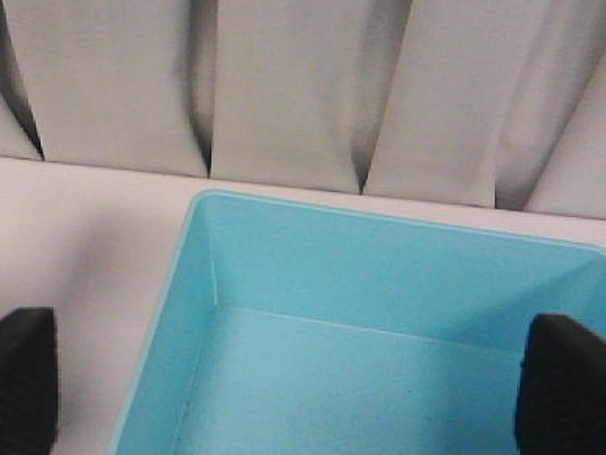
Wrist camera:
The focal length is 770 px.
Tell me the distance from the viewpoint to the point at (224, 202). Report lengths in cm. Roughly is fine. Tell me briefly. About 43 centimetres from the camera.
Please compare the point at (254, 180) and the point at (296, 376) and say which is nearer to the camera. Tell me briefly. The point at (296, 376) is closest.
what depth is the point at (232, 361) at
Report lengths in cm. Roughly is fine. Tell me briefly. Roughly 48 centimetres from the viewpoint.
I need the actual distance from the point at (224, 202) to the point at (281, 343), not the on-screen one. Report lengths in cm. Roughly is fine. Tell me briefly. ~11 centimetres
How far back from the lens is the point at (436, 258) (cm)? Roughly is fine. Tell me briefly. The point at (436, 258) sits about 44 centimetres away.
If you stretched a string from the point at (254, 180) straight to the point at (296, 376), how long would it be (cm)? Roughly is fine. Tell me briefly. Straight line: 17 centimetres.
